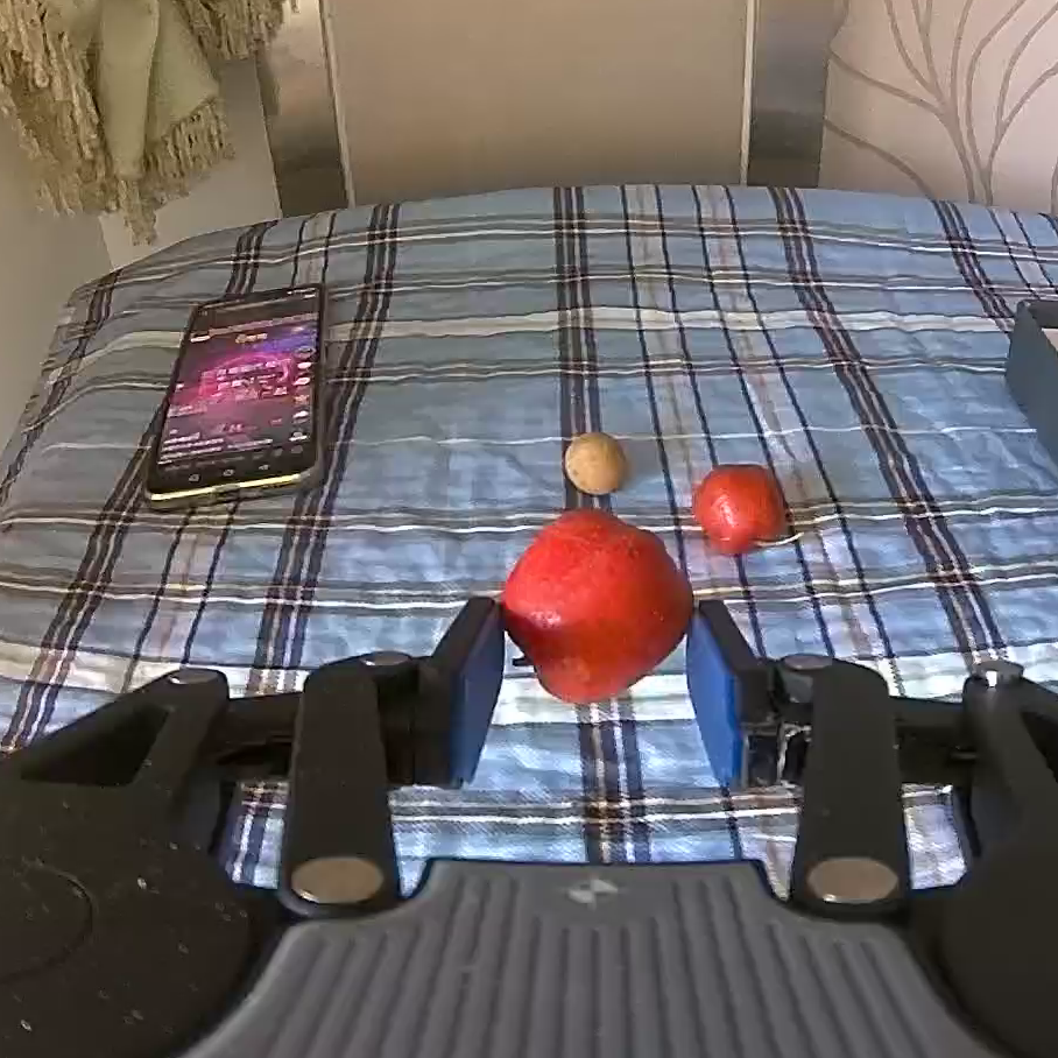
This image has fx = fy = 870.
### Dragging a cursor across the photo from the left edge to the right edge, which would it pass first, the smartphone or the small red fruit seen at (740, 508)?
(1) the smartphone
(2) the small red fruit
(1) the smartphone

### Taking horizontal pixel position as a number rising toward the right, does the big red fruit seen at (597, 606) score lower than the smartphone?
(1) no
(2) yes
(1) no

### Suppose the image is rotated 180 degrees. Which of the big red fruit seen at (597, 606) or the smartphone would end up nearer the bottom edge?
(1) the big red fruit
(2) the smartphone
(2) the smartphone

